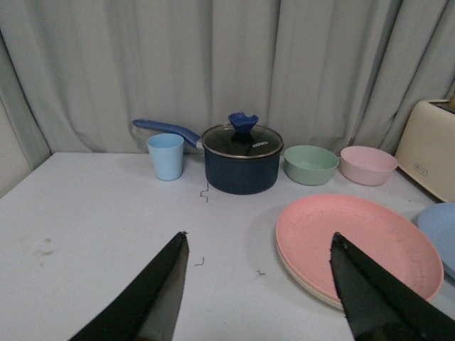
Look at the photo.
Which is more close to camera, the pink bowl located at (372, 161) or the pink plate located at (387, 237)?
The pink plate is closest.
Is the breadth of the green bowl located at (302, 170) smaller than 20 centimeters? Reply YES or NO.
YES
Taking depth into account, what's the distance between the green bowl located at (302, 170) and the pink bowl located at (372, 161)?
Approximately 21.0 centimeters.
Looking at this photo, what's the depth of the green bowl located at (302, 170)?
The green bowl located at (302, 170) sits about 58.6 centimeters away.
